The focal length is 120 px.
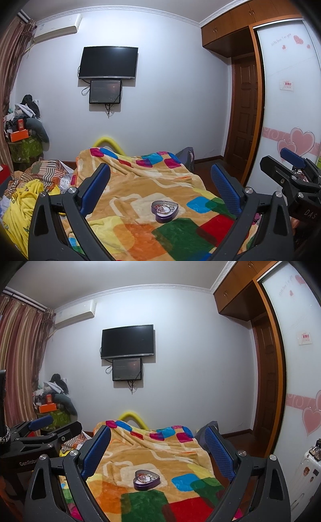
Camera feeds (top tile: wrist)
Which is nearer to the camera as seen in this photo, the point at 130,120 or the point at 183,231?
the point at 183,231

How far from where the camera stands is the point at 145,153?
170.4 cm

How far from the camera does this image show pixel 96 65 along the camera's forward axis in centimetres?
119.5

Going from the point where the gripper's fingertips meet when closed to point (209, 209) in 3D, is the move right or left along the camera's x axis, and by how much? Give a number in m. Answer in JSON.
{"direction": "right", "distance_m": 0.195}

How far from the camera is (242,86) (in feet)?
5.57

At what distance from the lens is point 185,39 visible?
155.0 cm

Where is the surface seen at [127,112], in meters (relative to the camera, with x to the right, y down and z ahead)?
(-0.420, -0.214, 1.514)

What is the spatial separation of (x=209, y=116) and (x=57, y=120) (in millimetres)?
2309

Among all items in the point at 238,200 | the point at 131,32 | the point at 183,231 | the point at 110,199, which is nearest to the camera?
the point at 238,200

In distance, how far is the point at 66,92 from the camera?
1.18 m

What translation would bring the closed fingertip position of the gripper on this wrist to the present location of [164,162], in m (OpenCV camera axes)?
(0.024, 0.218, 0.801)

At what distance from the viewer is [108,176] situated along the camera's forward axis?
0.10 m

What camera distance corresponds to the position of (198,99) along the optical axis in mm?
1822

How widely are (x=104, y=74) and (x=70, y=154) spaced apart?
1.15 meters

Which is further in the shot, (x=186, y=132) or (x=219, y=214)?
(x=186, y=132)

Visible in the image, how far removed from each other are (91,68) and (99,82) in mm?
212

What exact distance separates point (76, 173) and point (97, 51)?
1.37m

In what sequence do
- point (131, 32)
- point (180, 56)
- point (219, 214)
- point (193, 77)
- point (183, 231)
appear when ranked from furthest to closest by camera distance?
point (193, 77)
point (180, 56)
point (131, 32)
point (219, 214)
point (183, 231)

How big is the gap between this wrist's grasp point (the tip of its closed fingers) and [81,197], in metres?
0.09

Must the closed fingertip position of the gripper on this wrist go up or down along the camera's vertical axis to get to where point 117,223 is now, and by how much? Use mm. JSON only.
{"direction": "down", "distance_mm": 253}

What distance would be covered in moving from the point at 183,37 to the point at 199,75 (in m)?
0.69

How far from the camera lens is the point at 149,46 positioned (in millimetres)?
1417

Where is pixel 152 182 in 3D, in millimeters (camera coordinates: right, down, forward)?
(-39, 257, 567)

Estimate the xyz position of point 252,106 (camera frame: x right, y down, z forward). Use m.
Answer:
(1.453, -0.355, 1.544)

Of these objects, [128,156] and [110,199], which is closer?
[110,199]

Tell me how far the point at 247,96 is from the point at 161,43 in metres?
1.59

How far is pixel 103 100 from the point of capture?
131.8cm
